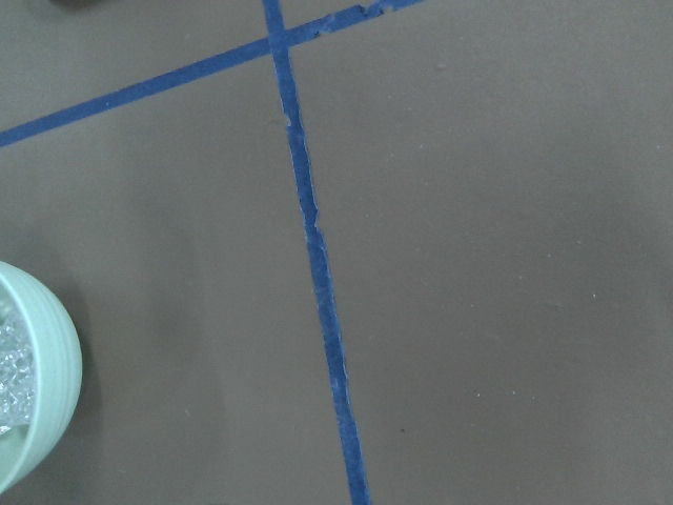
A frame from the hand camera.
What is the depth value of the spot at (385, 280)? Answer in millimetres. approximately 246 mm
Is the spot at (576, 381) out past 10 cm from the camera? yes
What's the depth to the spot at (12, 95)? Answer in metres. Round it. approximately 0.32 m
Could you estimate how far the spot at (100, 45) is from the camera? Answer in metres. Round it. approximately 0.30 m
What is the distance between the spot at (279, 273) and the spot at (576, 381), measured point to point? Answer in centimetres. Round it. approximately 15 cm
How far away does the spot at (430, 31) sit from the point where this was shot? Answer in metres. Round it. approximately 0.25 m
